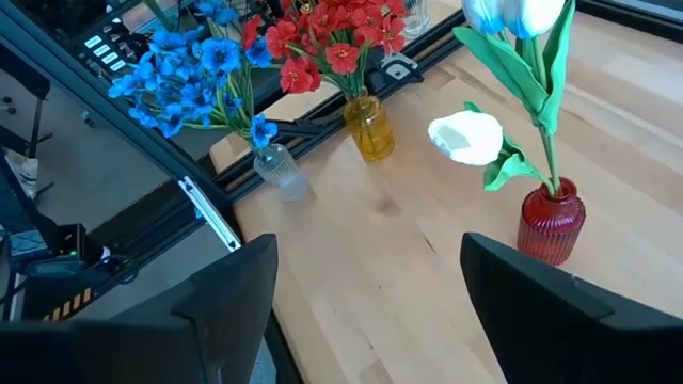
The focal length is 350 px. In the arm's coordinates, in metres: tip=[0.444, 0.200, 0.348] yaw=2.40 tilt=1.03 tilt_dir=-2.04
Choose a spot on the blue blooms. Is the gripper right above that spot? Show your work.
Blue blooms: pixel (187, 69)
Going straight down, the gripper lands at: (481, 376)
Offset right in the image ≈ -0.201 m
Offset up in the image ≈ 0.254 m
Image right, in the arm's axes = (cos(yaw), sin(yaw)) = (cos(2.40), sin(2.40)) = (-0.737, 0.675)
Image up, in the arm's axes = (-sin(yaw), cos(yaw)) = (-0.675, -0.737)
Move = offset right · image right + offset up · image up = -0.201 · (-0.737, 0.675) + 0.254 · (-0.675, -0.737) = (-0.023, -0.323) m
Target = tip + move = (0.444, 0.200) + (-0.023, -0.323) = (0.421, -0.123) m
Length of the move = √((-0.023)² + (-0.323)²) = 0.324 m
Lined up (within 0.02 m)? 0.324 ≥ 0.02, so no
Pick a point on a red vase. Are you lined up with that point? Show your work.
Red vase: pixel (552, 221)
Going straight down, the gripper lands at: (481, 376)
Offset right in the image ≈ 0.102 m
Offset up in the image ≈ 0.124 m
Image right, in the arm's axes = (cos(yaw), sin(yaw)) = (cos(2.40), sin(2.40)) = (-0.737, 0.675)
Image up, in the arm's axes = (-sin(yaw), cos(yaw)) = (-0.675, -0.737)
Move = offset right · image right + offset up · image up = 0.102 · (-0.737, 0.675) + 0.124 · (-0.675, -0.737) = (-0.159, -0.023) m
Target = tip + move = (0.444, 0.200) + (-0.159, -0.023) = (0.285, 0.177) m
Length of the move = √((-0.159)² + (-0.023)²) = 0.161 m
Lined up (within 0.02 m)? 0.161 ≥ 0.02, so no
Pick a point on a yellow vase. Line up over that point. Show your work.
Yellow vase: pixel (368, 128)
Going straight down, the gripper lands at: (481, 376)
Offset right in the image ≈ -0.085 m
Offset up in the image ≈ 0.334 m
Image right, in the arm's axes = (cos(yaw), sin(yaw)) = (cos(2.40), sin(2.40)) = (-0.737, 0.675)
Image up, in the arm's axes = (-sin(yaw), cos(yaw)) = (-0.675, -0.737)
Move = offset right · image right + offset up · image up = -0.085 · (-0.737, 0.675) + 0.334 · (-0.675, -0.737) = (-0.163, -0.304) m
Target = tip + move = (0.444, 0.200) + (-0.163, -0.304) = (0.281, -0.104) m
Length of the move = √((-0.163)² + (-0.304)²) = 0.345 m
Lined up before moving (within 0.02 m)? 0.345 ≥ 0.02, so no
